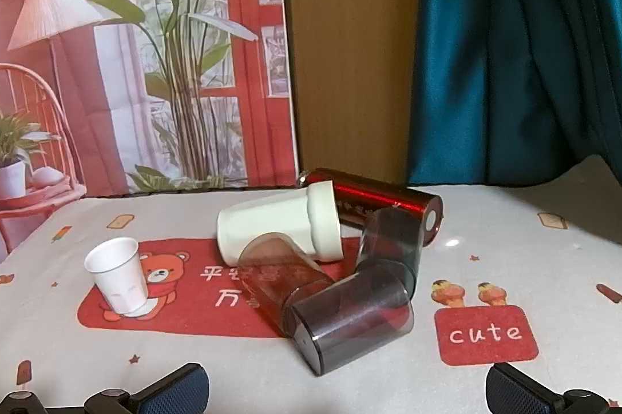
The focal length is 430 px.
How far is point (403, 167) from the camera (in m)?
0.695
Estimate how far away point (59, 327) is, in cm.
39.6
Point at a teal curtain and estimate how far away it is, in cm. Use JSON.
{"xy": [528, 38], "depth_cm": 45.1}
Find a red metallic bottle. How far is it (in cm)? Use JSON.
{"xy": [385, 203], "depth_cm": 49.4}
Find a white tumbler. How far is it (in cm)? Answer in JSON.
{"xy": [282, 226], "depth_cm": 43.9}
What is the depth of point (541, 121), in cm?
55.3
